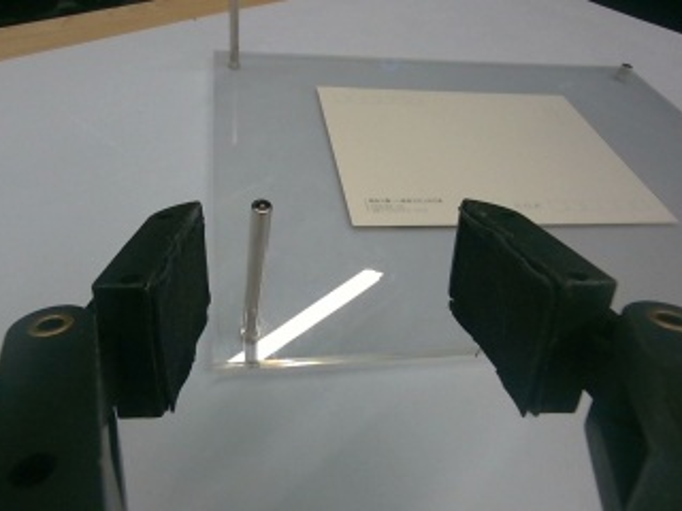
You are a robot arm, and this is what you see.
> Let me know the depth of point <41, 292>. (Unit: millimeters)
Around 180 mm.
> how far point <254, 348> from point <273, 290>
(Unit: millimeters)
Around 30 mm.
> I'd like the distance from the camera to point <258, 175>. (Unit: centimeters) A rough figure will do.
Around 25 cm.
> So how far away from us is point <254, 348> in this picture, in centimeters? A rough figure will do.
Around 18 cm.
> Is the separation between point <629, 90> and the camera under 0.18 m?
No.
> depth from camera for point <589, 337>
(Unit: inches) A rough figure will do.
Around 3 in.
